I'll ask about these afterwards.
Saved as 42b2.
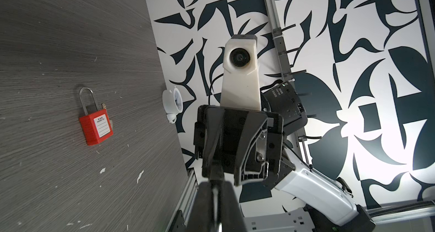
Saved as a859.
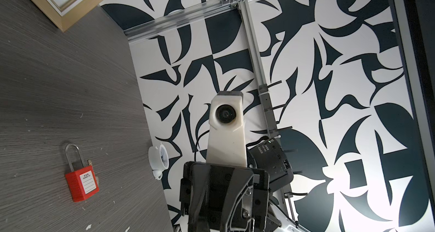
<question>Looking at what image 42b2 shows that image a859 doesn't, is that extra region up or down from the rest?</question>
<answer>down</answer>
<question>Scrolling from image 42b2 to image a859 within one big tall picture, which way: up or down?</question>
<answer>up</answer>
